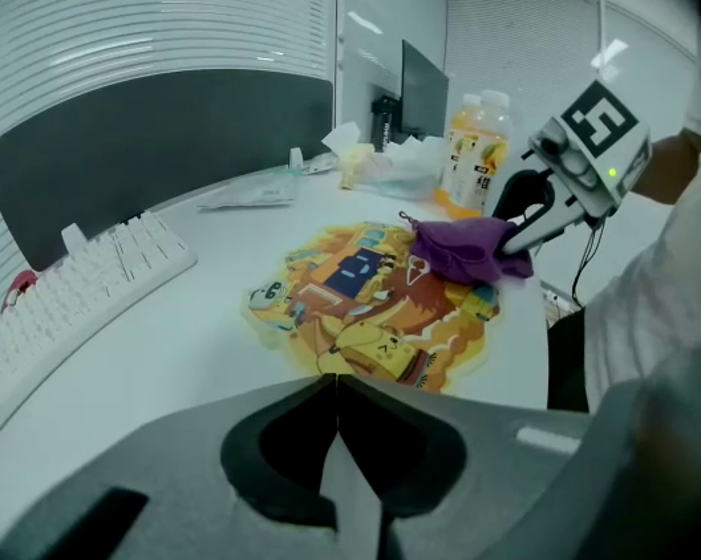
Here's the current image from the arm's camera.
the purple cloth at pixel column 462, row 244 range from camera = 7.2 in
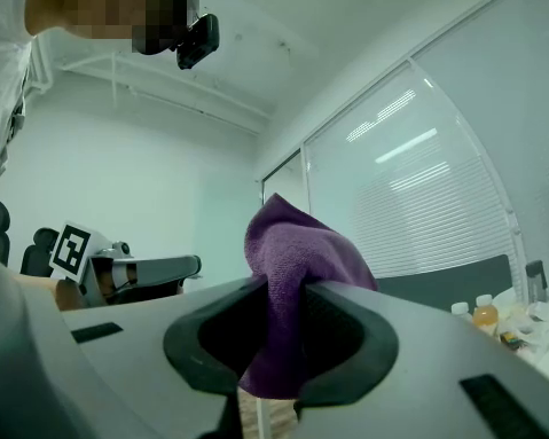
the cloth at pixel column 296, row 255 range from camera = 4.2 in
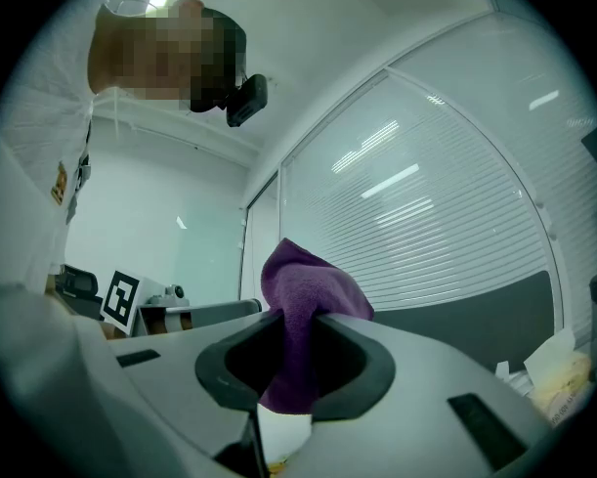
the spot at column 269, row 316 range from camera = 3.6 in
